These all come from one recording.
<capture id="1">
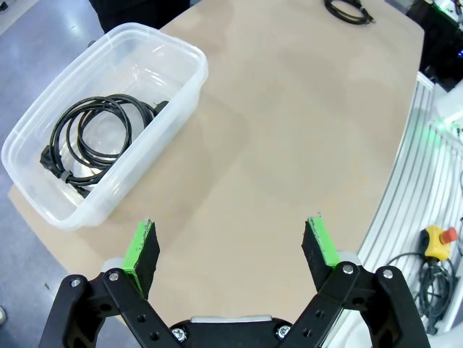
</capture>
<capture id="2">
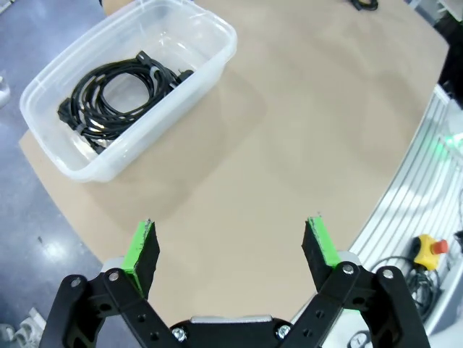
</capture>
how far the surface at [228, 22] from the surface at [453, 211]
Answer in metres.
0.872 m

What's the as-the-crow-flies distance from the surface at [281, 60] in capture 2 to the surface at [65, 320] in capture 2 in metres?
0.546 m

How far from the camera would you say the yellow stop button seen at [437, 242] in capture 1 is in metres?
0.503 m

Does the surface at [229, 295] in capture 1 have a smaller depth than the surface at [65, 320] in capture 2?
Nope

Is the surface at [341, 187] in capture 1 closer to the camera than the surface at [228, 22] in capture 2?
Yep

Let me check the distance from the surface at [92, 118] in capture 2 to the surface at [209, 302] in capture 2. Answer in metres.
0.352 m

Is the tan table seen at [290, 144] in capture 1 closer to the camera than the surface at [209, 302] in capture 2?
Nope

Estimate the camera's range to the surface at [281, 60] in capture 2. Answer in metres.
0.500 m

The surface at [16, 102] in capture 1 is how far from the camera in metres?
1.474 m

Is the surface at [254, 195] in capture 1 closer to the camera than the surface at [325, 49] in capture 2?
Yep

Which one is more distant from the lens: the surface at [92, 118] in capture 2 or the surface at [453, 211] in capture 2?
The surface at [453, 211] in capture 2

